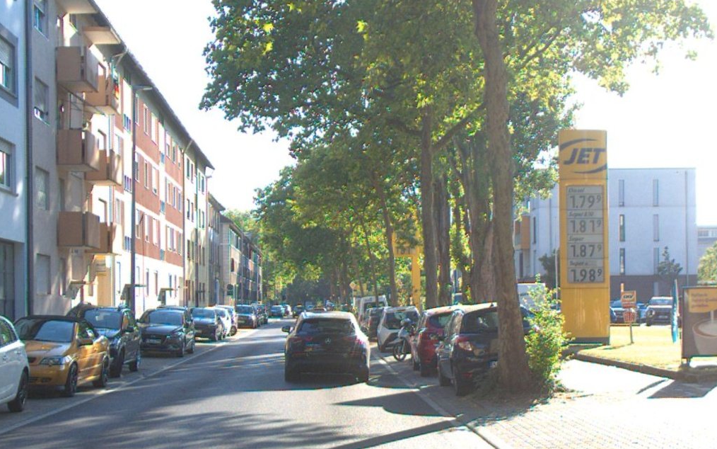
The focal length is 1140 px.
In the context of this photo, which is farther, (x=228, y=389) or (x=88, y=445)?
(x=228, y=389)

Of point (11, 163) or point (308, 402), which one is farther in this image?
point (11, 163)

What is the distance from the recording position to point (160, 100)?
63.7 metres

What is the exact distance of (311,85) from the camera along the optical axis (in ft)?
98.7

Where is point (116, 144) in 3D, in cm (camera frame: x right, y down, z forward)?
(-1106, -348, 5231)

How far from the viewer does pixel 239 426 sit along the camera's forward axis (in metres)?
14.5

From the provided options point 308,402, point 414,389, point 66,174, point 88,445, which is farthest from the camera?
point 66,174

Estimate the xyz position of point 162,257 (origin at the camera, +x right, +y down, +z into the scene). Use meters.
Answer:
(-11.56, 1.85, 67.12)

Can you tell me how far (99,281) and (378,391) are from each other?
3135 centimetres

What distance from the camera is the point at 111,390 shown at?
22.7 m

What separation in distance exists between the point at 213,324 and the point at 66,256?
42.9 ft

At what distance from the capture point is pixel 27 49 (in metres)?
35.5

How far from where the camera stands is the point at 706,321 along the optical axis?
70.5ft

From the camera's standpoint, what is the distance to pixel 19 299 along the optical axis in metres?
34.8

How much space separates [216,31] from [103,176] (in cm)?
2735

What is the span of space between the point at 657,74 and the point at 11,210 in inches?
808

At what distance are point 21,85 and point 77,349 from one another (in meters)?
16.1

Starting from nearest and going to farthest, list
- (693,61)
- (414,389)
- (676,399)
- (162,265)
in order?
1. (676,399)
2. (693,61)
3. (414,389)
4. (162,265)

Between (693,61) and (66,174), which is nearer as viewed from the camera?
(693,61)

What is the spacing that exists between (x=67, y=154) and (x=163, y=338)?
7.55m

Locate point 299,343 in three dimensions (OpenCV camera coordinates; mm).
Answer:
(-1199, 2291, 23016)

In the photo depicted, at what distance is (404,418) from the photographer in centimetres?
1587

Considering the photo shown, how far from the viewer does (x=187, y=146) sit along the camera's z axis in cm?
7840
